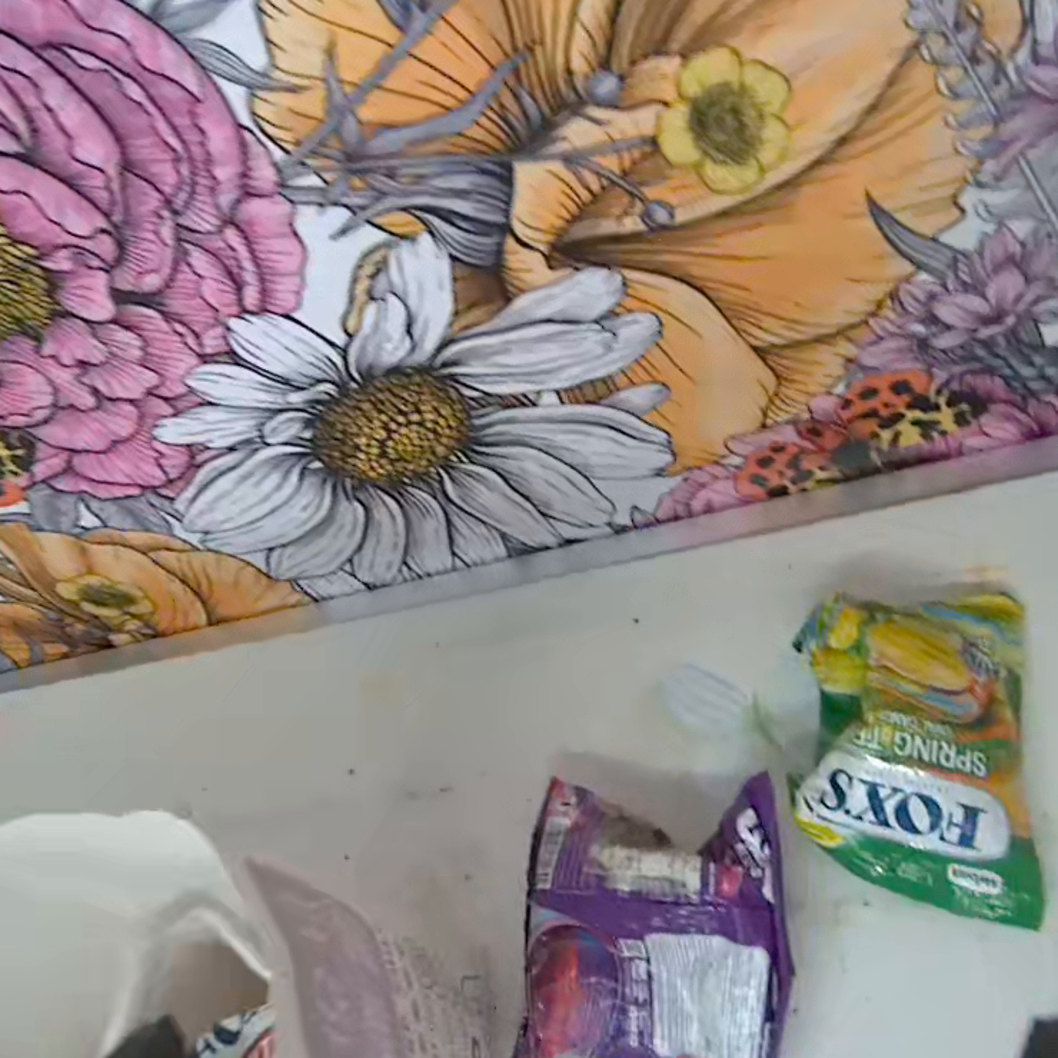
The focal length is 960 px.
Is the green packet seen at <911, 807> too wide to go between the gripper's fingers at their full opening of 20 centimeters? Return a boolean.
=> false
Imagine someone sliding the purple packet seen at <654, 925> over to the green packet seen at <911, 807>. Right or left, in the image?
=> right
